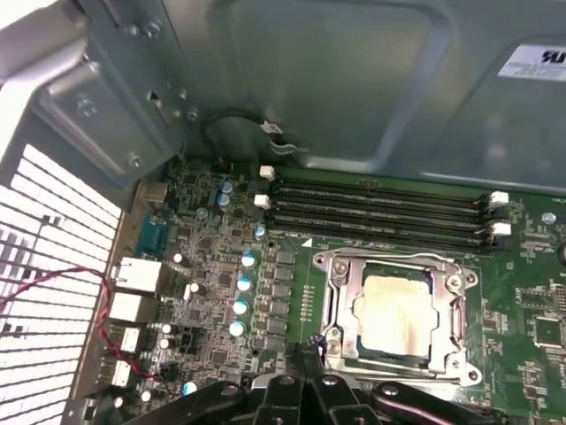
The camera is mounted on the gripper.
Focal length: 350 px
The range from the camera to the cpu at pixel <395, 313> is 8.1 inches.
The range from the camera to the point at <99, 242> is 7.2 inches.
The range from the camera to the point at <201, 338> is 8.4 inches.
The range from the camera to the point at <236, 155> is 9.5 inches.
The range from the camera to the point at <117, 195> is 7.6 inches.
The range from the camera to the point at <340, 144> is 8.7 inches.
